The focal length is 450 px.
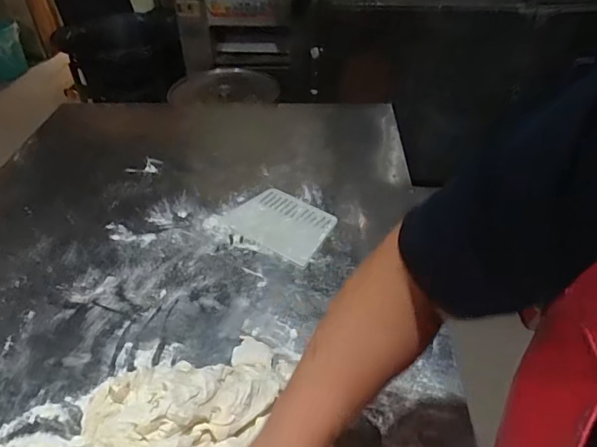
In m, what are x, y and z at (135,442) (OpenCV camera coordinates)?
(-0.151, 0.203, 0.416)

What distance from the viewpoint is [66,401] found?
0.50 m

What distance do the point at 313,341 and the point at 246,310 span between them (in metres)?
0.28

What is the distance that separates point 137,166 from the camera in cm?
84.3

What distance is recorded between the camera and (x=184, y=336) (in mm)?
565

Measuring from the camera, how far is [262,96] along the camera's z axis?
1653 millimetres

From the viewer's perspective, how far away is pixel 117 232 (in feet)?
2.31

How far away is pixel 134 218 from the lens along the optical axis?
73.4 centimetres

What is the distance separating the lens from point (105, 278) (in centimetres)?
63.3

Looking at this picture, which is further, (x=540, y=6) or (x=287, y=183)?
(x=540, y=6)

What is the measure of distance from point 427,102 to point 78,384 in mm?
1128

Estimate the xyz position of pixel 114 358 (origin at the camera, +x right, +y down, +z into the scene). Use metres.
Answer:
(-0.224, 0.163, 0.544)

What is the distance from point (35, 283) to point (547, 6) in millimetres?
1204

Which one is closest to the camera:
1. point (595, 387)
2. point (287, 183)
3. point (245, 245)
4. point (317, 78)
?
point (595, 387)

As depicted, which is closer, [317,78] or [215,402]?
[215,402]

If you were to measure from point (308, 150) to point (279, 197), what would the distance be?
0.14 meters

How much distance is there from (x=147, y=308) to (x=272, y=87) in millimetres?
1174

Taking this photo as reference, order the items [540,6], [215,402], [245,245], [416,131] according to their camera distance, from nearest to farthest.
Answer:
[215,402], [245,245], [540,6], [416,131]

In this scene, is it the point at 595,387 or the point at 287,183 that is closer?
the point at 595,387

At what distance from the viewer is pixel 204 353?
1.800 ft

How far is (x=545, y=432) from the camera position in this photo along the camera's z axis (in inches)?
8.40

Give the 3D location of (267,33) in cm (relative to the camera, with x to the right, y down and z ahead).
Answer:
(-11.3, -68.7, 164.2)

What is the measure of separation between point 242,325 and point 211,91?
50.86 inches
